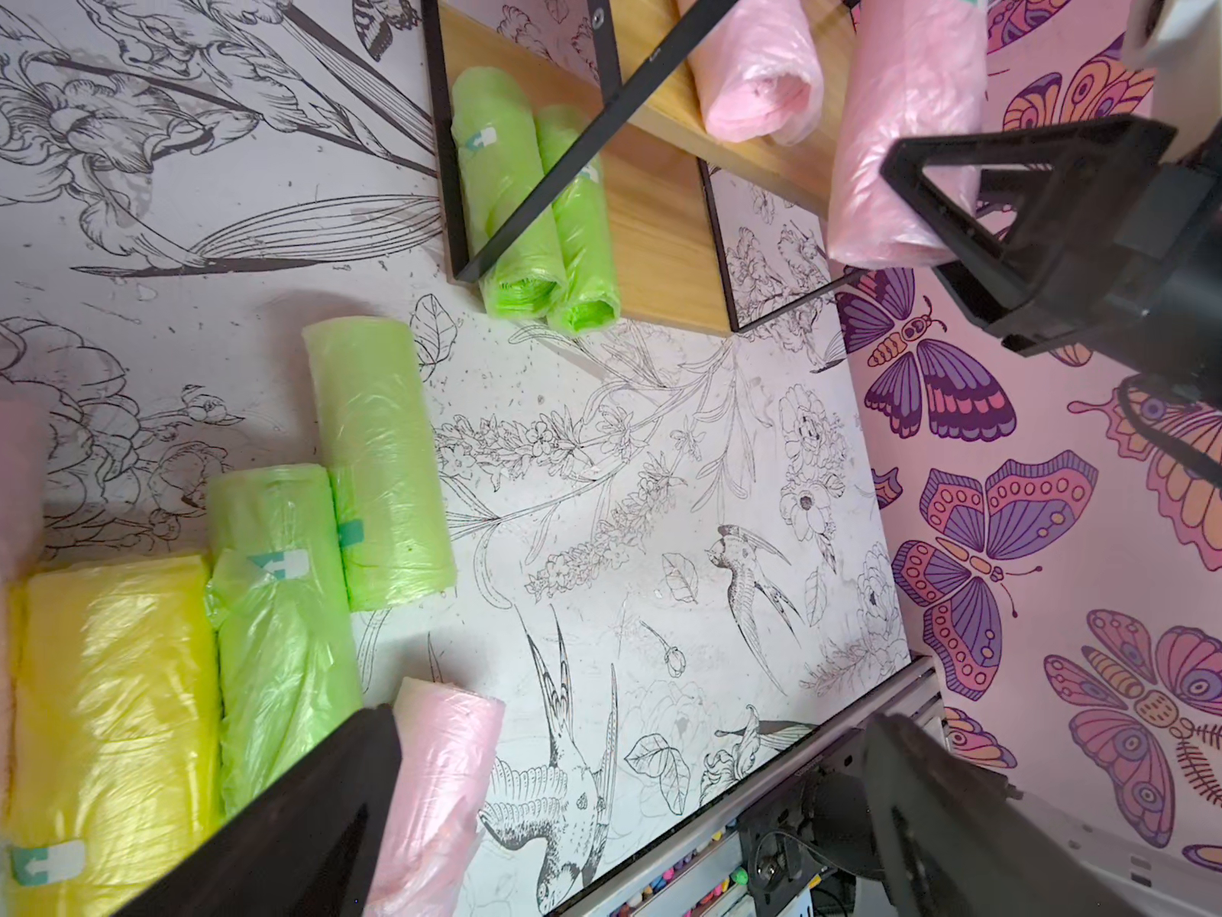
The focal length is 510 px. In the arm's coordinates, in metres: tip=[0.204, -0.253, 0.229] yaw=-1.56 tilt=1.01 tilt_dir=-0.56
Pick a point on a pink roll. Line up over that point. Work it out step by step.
Pink roll: pixel (915, 84)
Where the gripper would land: (361, 680)
Gap right in the picture ≈ 0.124 m
Gap up in the picture ≈ 0.224 m
Picture right, in the arm's axes = (cos(yaw), sin(yaw)) = (cos(-1.56), sin(-1.56)) = (0.011, -1.000)
Picture up, in the arm's axes = (-sin(yaw), cos(yaw)) = (1.000, 0.011)
Move = gap right × picture right + gap up × picture up = 0.124 × (0.011, -1.000) + 0.224 × (1.000, 0.011) = (0.225, -0.122) m
Goal = tip + move = (0.204, -0.253) + (0.225, -0.122) = (0.429, -0.375) m
Distance to move = √(0.225² + (-0.122)²) = 0.256 m
Already lined up (within 0.02 m)? 0.256 ≥ 0.02, so no
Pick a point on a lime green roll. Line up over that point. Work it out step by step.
Lime green roll: pixel (279, 594)
Where the gripper would land: (361, 680)
Gap right in the picture ≈ -0.039 m
Gap up in the picture ≈ 0.032 m
Picture right, in the arm's axes = (cos(yaw), sin(yaw)) = (cos(-1.56), sin(-1.56)) = (0.011, -1.000)
Picture up, in the arm's axes = (-sin(yaw), cos(yaw)) = (1.000, 0.011)
Move = gap right × picture right + gap up × picture up = -0.039 × (0.011, -1.000) + 0.032 × (1.000, 0.011) = (0.032, 0.039) m
Goal = tip + move = (0.204, -0.253) + (0.032, 0.039) = (0.236, -0.214) m
Distance to move = √(0.032² + 0.039²) = 0.050 m
Already lined up (within 0.02 m)? 0.050 ≥ 0.02, so no
